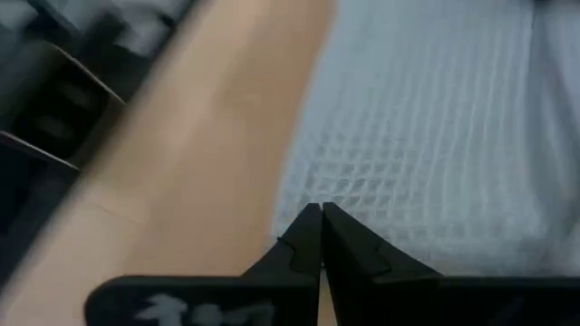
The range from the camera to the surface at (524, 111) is 13.8 centimetres.
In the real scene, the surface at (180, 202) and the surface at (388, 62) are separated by 13.1 centimetres, point to point.
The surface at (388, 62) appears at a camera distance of 16.0 centimetres.
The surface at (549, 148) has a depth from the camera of 12.9 centimetres.
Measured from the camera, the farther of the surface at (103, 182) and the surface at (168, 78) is the surface at (168, 78).
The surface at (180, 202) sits 14.3 centimetres from the camera.
